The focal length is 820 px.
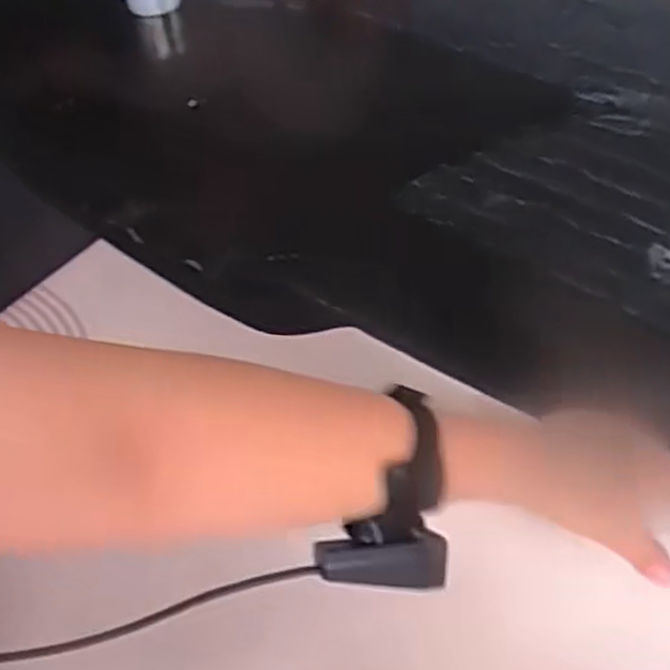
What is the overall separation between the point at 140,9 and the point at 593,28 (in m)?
0.573

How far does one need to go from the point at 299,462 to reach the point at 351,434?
3.2 cm

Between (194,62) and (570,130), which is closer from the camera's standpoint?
(570,130)

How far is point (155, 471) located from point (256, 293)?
15.89 inches

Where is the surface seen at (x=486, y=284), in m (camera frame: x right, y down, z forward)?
(0.136, -0.046, 0.729)

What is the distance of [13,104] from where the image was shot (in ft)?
4.240

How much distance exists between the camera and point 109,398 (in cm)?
33.8

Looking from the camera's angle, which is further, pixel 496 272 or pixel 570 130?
pixel 570 130

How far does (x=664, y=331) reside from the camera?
686 mm

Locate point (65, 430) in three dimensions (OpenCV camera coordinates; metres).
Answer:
(-0.105, 0.038, 0.324)

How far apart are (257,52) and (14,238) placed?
1.651 ft

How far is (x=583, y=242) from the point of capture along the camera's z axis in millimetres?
753

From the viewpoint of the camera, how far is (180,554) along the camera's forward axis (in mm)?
519

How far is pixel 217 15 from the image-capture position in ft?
3.665

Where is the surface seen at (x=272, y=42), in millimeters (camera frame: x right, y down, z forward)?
(-86, -401, 1113)

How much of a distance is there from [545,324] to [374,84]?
517 millimetres

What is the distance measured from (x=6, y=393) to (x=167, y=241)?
1.617 ft

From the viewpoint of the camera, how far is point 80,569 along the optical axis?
517 mm

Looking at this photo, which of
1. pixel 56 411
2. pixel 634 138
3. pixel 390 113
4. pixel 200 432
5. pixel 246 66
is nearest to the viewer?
pixel 56 411

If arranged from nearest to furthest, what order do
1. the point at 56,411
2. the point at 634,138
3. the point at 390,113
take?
the point at 56,411 < the point at 634,138 < the point at 390,113

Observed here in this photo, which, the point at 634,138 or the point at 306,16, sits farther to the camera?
the point at 306,16

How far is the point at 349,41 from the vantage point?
1.059 metres

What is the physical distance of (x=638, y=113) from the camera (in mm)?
871
